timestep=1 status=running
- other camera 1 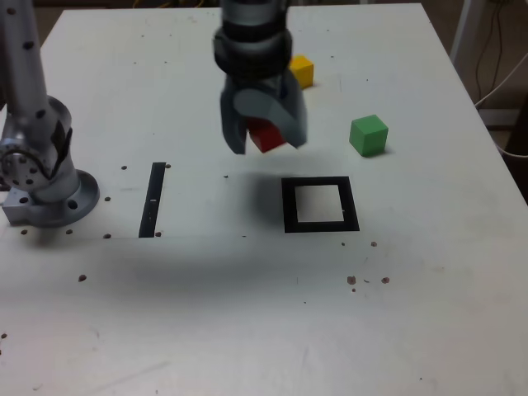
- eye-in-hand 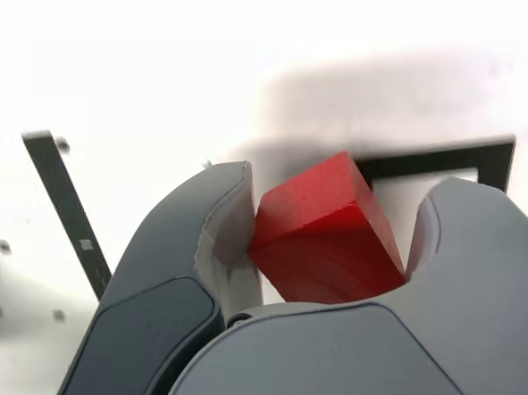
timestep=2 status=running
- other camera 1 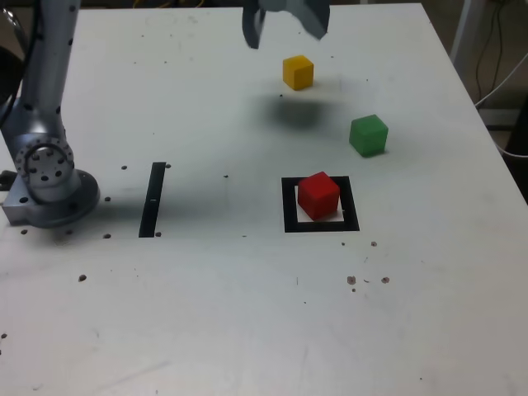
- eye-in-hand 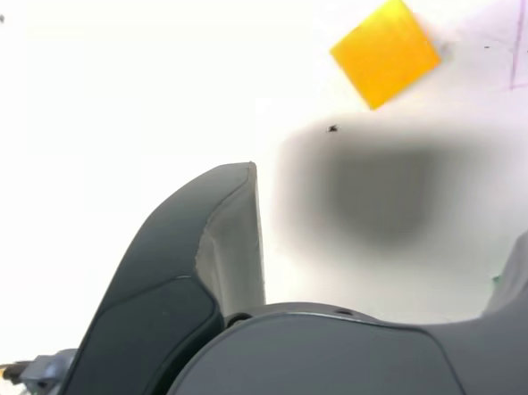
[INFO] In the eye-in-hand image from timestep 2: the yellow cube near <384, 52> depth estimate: 17.9 cm
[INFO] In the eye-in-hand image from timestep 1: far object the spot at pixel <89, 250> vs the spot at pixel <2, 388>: the spot at pixel <2, 388>
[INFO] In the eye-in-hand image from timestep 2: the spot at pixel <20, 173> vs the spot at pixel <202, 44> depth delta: 6.7 cm
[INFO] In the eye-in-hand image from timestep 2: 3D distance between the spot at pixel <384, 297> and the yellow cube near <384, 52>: 19.5 cm
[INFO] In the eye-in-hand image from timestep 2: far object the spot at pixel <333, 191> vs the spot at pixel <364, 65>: the spot at pixel <333, 191>
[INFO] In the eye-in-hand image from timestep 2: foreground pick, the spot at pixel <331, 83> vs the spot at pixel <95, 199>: the spot at pixel <331, 83>
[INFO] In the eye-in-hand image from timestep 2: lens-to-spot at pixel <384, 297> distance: 28.8 cm
